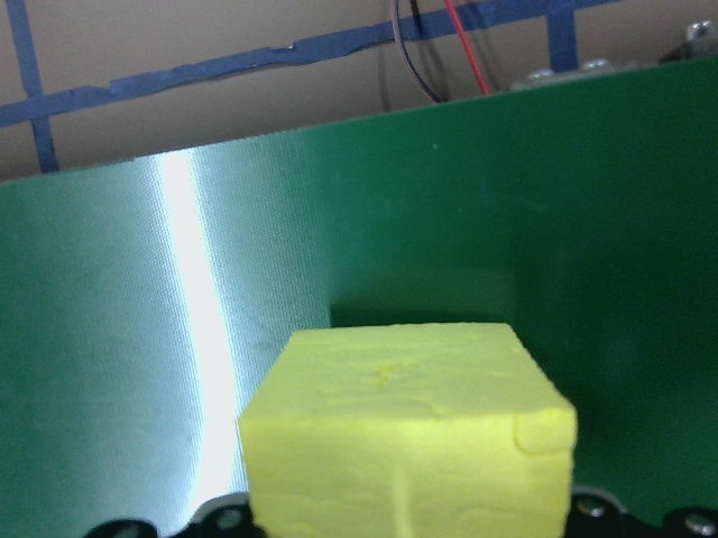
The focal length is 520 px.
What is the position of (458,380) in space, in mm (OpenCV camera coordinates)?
(21, 25, 114)

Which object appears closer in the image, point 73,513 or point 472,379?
point 472,379

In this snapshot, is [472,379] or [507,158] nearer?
[472,379]

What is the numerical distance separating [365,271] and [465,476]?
74mm

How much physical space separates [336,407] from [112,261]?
0.110m

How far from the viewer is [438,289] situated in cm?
15.7

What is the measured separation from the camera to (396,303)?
0.160 m

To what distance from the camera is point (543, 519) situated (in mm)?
102

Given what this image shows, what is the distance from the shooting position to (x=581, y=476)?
0.528ft

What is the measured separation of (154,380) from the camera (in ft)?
0.593

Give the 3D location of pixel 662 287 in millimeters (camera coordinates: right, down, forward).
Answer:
(85, 5, 147)

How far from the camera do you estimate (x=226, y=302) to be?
0.171 metres

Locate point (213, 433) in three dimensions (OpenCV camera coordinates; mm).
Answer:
(-52, 57, 180)

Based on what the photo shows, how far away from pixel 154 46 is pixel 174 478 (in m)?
0.199

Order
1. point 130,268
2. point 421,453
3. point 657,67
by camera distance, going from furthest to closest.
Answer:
point 130,268, point 657,67, point 421,453

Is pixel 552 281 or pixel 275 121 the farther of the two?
pixel 275 121

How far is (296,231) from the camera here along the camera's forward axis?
16.2 centimetres

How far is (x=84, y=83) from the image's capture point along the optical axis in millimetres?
262

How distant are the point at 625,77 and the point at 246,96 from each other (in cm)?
17.2

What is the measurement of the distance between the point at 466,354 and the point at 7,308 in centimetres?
16.3

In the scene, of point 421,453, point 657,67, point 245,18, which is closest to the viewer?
point 421,453

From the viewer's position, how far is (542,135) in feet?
0.469

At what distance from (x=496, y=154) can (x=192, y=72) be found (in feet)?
0.564
